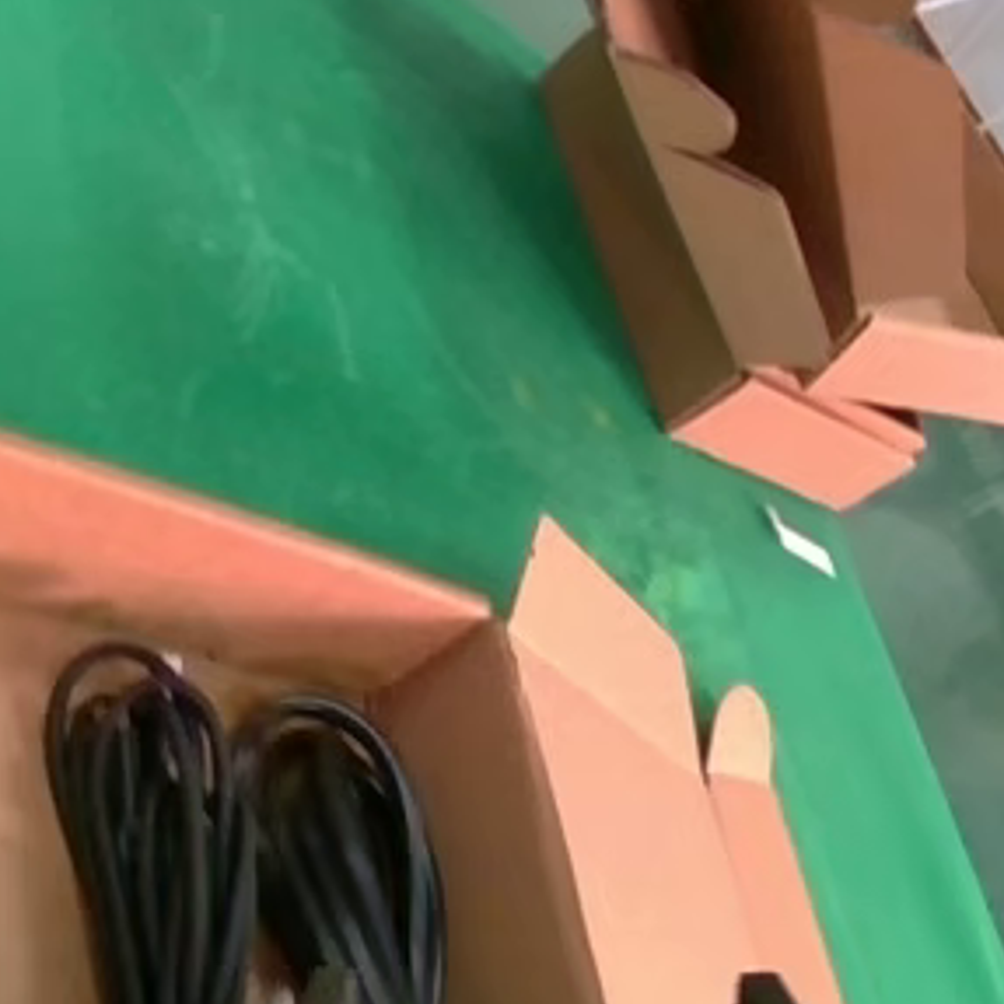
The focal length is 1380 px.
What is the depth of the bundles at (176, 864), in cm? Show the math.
Real size ≈ 3.8 cm
Edge pixels: (79, 884), (254, 849)
Apparent size = √((254 - 79)² + (884 - 849)²) = 178 px
Depth = focal length · real size / apparent size = 1380 · 3.8 / 178 = 29.5 cm
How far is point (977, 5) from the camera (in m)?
6.240
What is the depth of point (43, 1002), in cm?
27.6
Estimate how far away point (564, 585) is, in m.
0.420
